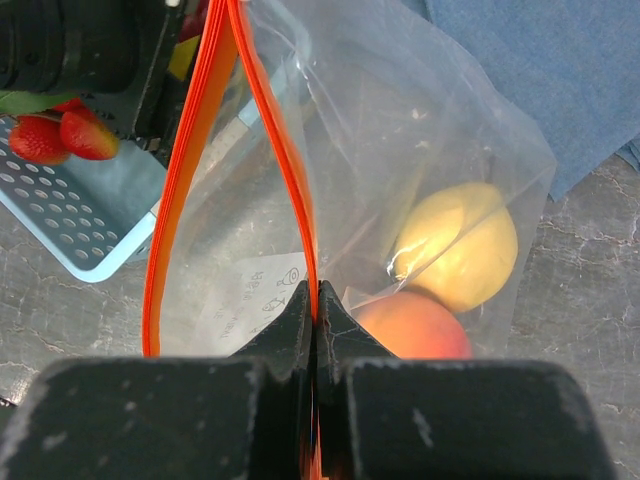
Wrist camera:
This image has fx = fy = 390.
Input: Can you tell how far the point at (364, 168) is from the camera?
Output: 30 centimeters
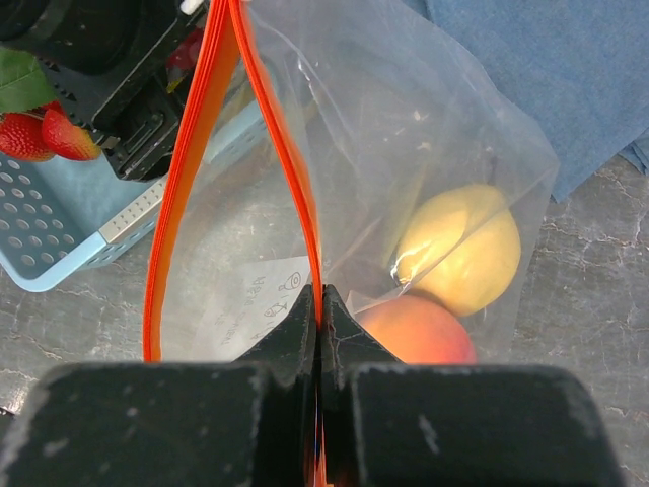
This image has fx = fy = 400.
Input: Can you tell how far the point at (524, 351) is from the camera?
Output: 30 centimeters
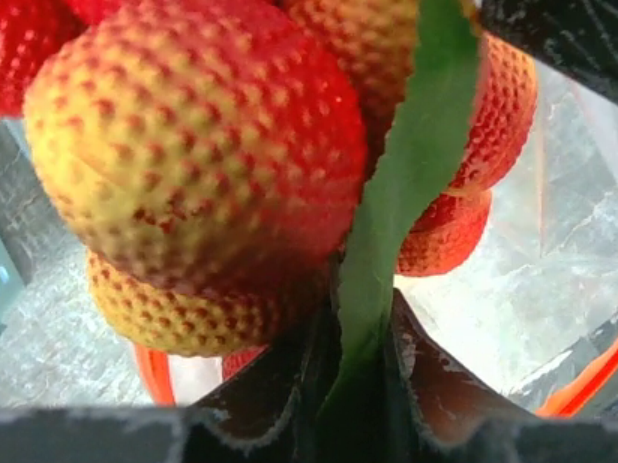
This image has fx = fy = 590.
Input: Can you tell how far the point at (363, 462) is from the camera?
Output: 10 centimeters
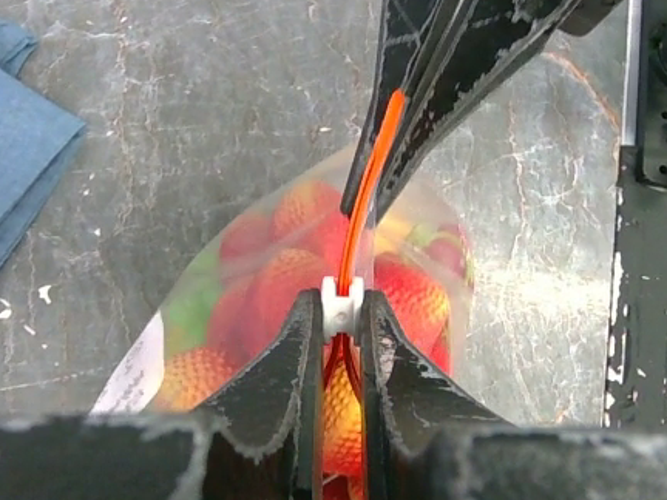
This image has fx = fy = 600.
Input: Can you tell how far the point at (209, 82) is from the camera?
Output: 39 centimeters
